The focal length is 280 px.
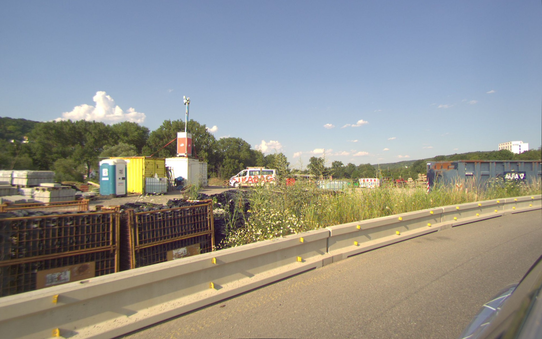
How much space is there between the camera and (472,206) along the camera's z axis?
24.5ft

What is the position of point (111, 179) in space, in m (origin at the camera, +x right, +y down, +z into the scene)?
(-9.37, 0.76, 16.84)

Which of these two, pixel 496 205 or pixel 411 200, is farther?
pixel 496 205

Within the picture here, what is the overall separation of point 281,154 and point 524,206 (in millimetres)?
9511

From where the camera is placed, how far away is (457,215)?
7.02 metres

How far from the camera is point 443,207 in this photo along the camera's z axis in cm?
657

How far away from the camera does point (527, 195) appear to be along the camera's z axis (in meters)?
9.62

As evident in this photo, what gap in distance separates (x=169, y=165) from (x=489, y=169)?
77.8 feet

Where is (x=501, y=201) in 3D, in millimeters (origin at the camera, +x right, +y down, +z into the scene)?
(7198, 1054, 8610)

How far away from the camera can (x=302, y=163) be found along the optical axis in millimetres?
5796

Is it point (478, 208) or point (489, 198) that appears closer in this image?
point (478, 208)

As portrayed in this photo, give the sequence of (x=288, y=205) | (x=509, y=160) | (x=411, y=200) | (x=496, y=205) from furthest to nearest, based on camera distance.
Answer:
1. (x=509, y=160)
2. (x=496, y=205)
3. (x=411, y=200)
4. (x=288, y=205)

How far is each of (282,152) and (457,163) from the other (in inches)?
556

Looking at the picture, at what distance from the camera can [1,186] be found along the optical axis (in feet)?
42.0

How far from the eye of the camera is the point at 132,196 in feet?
56.7

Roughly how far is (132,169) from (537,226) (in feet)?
68.2

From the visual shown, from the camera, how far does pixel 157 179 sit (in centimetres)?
1923

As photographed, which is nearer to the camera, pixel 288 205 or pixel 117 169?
pixel 288 205

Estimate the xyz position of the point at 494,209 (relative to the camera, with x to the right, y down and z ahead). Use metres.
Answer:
(6.77, 1.24, 8.37)

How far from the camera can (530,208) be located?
9.46m

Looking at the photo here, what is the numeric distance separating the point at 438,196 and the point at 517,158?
12.4 metres

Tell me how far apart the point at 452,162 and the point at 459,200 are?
9548mm

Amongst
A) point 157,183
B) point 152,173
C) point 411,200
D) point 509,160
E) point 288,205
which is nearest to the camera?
point 288,205
